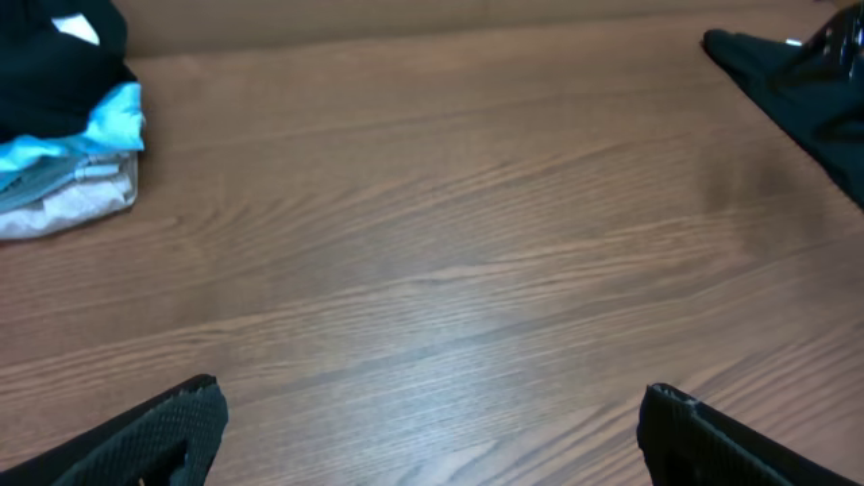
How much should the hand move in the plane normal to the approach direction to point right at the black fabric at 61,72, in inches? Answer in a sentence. It's 12.0 in to the left and 1.7 in up in the gripper's frame.
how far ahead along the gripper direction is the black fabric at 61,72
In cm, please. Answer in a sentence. Moving straight along its axis, the tool tip reaches the level of the black fabric at 61,72 after 30.8 cm.
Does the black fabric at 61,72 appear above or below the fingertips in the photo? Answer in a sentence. The black fabric at 61,72 appears above the fingertips in the photo.
